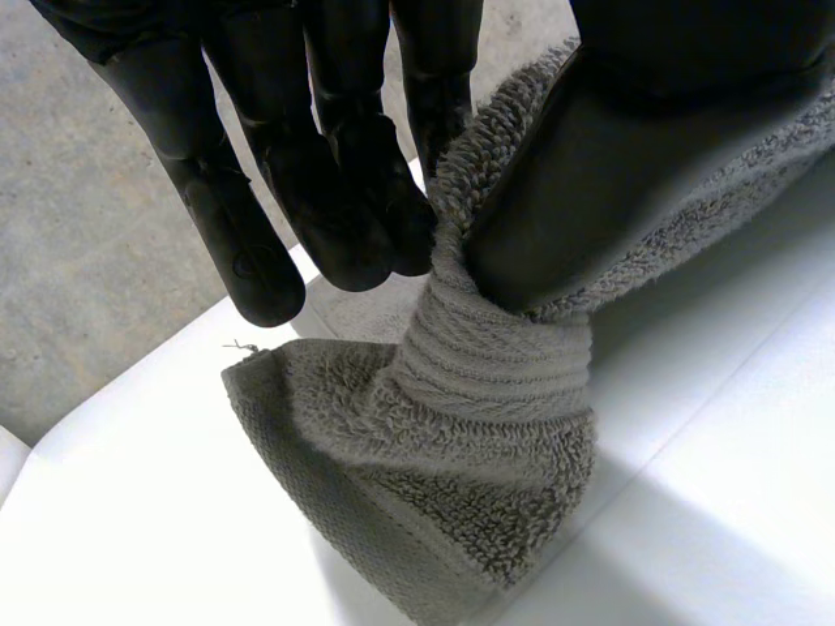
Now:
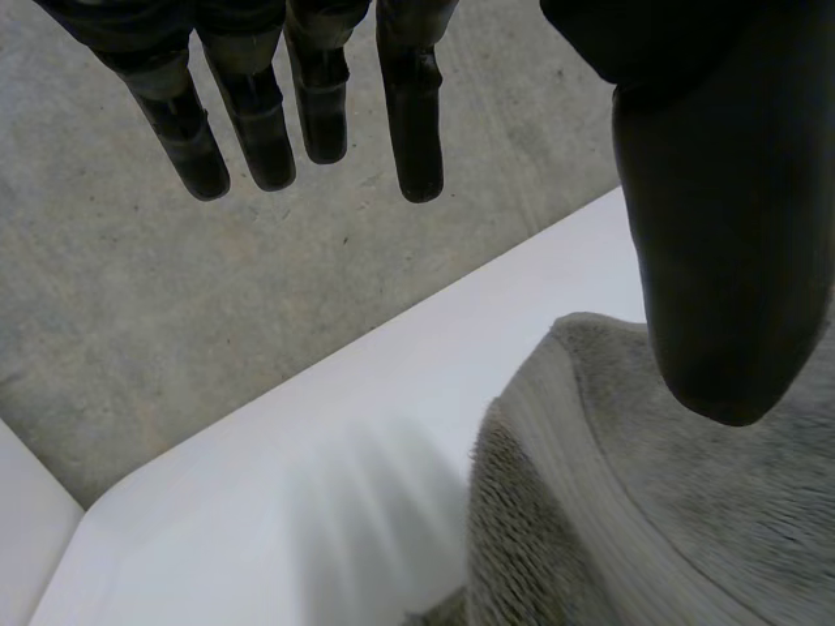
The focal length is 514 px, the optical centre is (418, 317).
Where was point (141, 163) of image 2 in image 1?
[25, 118]
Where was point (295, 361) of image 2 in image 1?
[211, 294]
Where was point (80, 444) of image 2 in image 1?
[16, 390]
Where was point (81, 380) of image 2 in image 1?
[6, 331]
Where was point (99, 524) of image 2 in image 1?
[46, 453]
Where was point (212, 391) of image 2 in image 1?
[136, 329]
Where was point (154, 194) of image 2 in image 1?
[45, 148]
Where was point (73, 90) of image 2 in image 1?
out of view
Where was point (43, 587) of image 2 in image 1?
[1, 505]
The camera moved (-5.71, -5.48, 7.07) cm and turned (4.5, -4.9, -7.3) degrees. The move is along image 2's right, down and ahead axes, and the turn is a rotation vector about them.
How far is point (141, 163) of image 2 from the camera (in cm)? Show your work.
In image 1: (25, 118)
Lens distortion: small
Corrected for the turn = (25, 118) rotated by (-4.5, 4.9, 7.3) degrees = (123, 131)
Disparity in y = 131 - 163 = -32 px
Pixels from centre = 131 - 317 = -186 px
Depth = (focal length * move down - pixels from centre * move ahead) / disparity = (514 * (-5.48) - (-186) * 7.07) / (-32) = (-2816.72 - (-1315.02)) / (-32) = -1501.7 / (-32) = 46.9 cm
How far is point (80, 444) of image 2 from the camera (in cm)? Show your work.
In image 1: (16, 390)
Lens distortion: small
Corrected for the turn = (16, 390) rotated by (-4.5, 4.9, 7.3) degrees = (71, 379)
Disparity in y = 379 - 444 = -65 px
Pixels from centre = 379 - 317 = 62 px
Depth = (focal length * move down - pixels from centre * move ahead) / disparity = (514 * (-5.48) - 62 * 7.07) / (-65) = (-2816.72 - 438.34) / (-65) = -3255.06 / (-65) = 50.1 cm
